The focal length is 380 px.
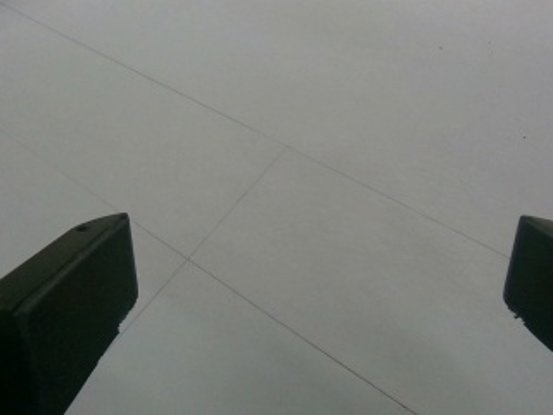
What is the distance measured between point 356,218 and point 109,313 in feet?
0.495

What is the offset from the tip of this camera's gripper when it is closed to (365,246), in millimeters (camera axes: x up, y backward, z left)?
(-12, -86, -36)

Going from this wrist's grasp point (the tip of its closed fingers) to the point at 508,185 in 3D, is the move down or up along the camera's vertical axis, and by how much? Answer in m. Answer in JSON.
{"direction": "up", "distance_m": 0.021}

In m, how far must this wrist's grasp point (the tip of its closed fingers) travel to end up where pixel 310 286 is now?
0.082

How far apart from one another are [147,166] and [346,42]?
7.08 inches

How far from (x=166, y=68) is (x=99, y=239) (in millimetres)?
236

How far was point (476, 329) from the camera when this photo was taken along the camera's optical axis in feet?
0.566

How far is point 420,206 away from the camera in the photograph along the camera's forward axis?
209 millimetres

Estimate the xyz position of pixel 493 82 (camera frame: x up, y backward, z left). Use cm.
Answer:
(8.9, -26.1, -15.4)

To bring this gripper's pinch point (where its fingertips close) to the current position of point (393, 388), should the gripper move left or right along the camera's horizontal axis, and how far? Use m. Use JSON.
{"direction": "right", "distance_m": 0.040}

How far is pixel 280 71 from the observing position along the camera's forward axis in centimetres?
27.5

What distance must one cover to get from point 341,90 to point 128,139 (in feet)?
0.483

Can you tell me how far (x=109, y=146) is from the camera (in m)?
0.242

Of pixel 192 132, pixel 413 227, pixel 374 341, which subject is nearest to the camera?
pixel 374 341

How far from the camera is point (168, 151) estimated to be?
0.780 feet

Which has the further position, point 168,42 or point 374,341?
point 168,42

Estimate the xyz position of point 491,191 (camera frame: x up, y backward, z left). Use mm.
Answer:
(9, -213, -124)

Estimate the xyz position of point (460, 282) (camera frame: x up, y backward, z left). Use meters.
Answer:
(-0.038, -0.185, -0.092)

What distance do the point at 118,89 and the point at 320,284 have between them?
0.201 m

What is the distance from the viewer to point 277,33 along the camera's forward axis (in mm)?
300

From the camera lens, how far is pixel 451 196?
212 mm

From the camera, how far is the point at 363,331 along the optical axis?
0.572 ft

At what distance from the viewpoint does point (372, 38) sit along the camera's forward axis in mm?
293

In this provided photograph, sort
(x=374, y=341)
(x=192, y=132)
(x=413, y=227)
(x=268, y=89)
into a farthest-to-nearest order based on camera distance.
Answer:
(x=268, y=89) → (x=192, y=132) → (x=413, y=227) → (x=374, y=341)

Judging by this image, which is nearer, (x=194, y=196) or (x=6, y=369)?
(x=6, y=369)

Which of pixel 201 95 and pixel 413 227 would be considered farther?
pixel 201 95

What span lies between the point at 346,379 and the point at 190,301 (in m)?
0.082
